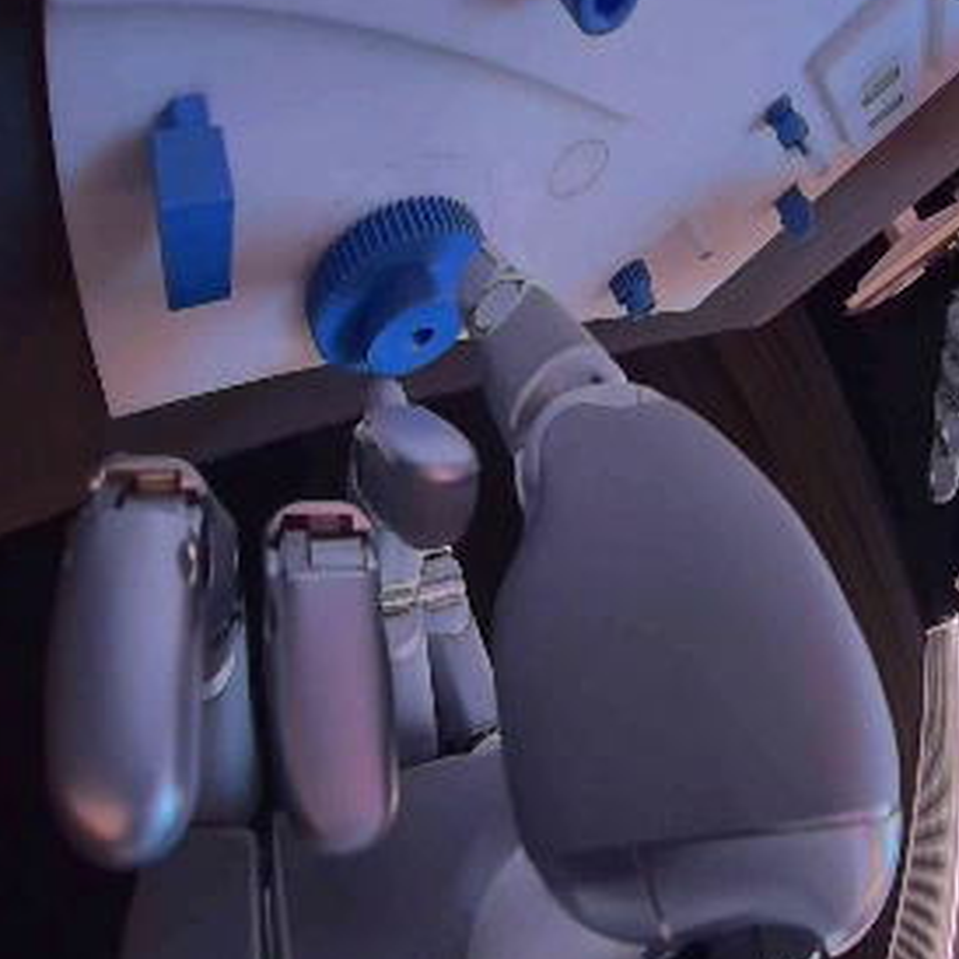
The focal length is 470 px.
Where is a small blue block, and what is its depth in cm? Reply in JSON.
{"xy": [190, 159], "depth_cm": 6.0}
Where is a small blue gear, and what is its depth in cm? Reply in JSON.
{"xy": [386, 299], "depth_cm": 12.9}
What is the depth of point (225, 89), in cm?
6.8
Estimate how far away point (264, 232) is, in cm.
10.4
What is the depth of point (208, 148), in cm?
6.2
